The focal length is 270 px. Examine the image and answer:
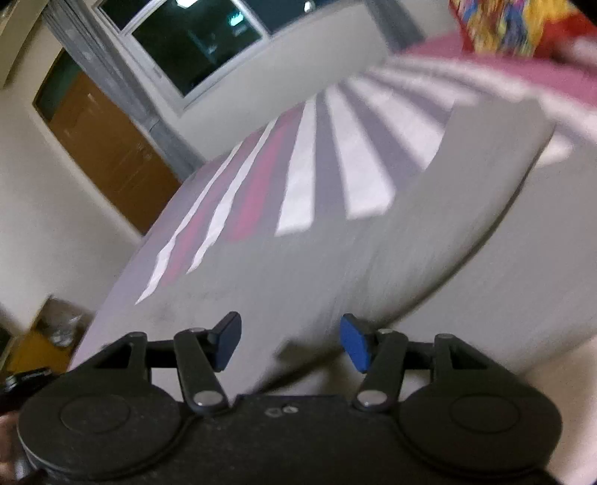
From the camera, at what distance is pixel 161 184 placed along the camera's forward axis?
80.16 inches

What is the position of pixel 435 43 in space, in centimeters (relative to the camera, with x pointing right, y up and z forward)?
(61.3, 88.2, 77.1)

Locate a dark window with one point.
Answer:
(201, 41)

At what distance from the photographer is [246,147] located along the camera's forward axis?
1066mm

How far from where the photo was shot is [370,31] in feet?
4.371

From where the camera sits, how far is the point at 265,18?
1.363 meters

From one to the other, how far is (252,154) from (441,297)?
842mm

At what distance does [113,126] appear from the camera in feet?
5.656

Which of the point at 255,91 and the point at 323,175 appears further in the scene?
the point at 255,91

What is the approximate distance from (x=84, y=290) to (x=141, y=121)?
4.426 ft

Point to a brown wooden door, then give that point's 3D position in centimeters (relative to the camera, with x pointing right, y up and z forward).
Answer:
(111, 157), at (-149.6, 83.2, 188.9)

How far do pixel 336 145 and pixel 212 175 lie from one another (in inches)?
27.46

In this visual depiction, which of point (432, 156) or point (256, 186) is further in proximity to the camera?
point (256, 186)

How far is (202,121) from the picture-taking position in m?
1.775

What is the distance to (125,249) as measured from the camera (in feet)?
7.213

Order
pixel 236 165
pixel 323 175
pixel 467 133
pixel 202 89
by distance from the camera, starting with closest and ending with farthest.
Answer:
pixel 467 133
pixel 323 175
pixel 236 165
pixel 202 89

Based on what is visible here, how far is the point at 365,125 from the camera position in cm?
49.8

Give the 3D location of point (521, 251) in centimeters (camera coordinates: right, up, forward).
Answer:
(18.0, 0.3, 15.8)

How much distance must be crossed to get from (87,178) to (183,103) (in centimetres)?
119.9
